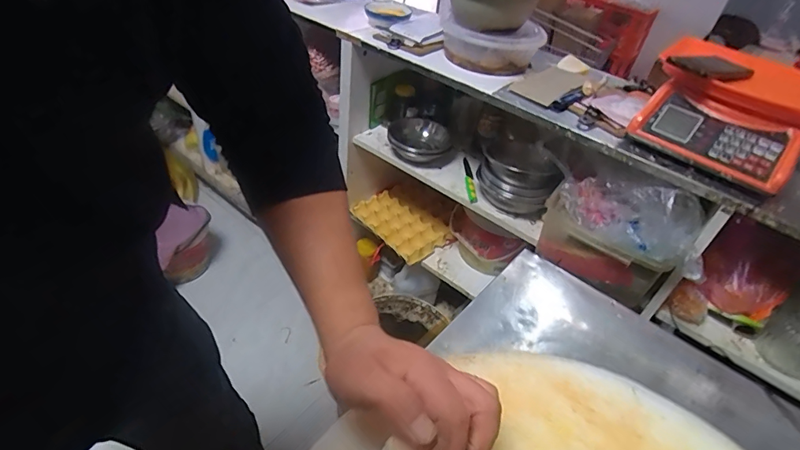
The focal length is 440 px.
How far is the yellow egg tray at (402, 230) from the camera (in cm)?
135.4
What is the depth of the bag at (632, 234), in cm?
80.0
